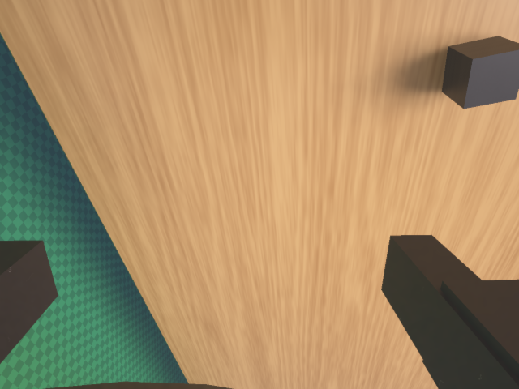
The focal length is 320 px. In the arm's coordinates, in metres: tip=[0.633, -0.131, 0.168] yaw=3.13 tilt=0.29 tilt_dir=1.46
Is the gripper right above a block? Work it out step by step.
Block: pixel (482, 72)
Going straight down, the gripper lands at: (240, 105)
Gap right in the picture ≈ 0.131 m
Gap up in the picture ≈ 0.031 m
Picture right, in the arm's axes = (cos(yaw), sin(yaw)) = (cos(3.13), sin(3.13)) = (-1.000, 0.012)
Picture up, in the arm's axes = (-sin(yaw), cos(yaw)) = (-0.012, -1.000)
Move = gap right * picture right + gap up * picture up = 0.131 * (-1.000, 0.012) + 0.031 * (-0.012, -1.000) = (-0.131, -0.029) m
Target = tip + move = (0.633, -0.131) + (-0.131, -0.029) = (0.502, -0.160) m
Distance to move = sqrt((-0.131)^2 + (-0.029)^2) = 0.134 m
Lined up (within 0.02 m)? 0.134 >= 0.02, so no
